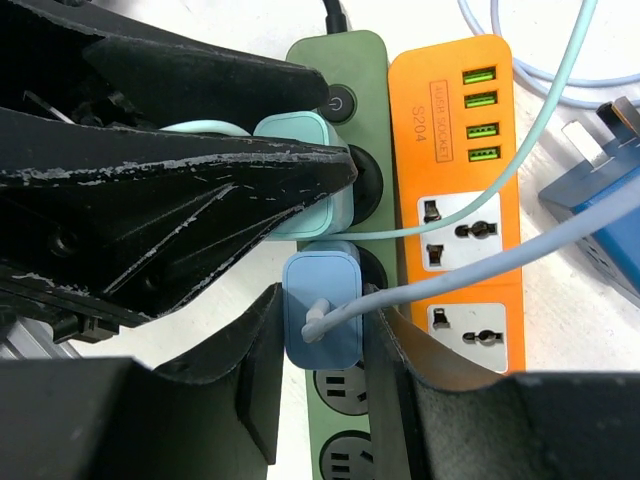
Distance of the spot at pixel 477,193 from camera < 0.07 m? no
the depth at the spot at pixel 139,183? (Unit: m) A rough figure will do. The camera sees the spot at pixel 139,183 at a depth of 0.09 m.
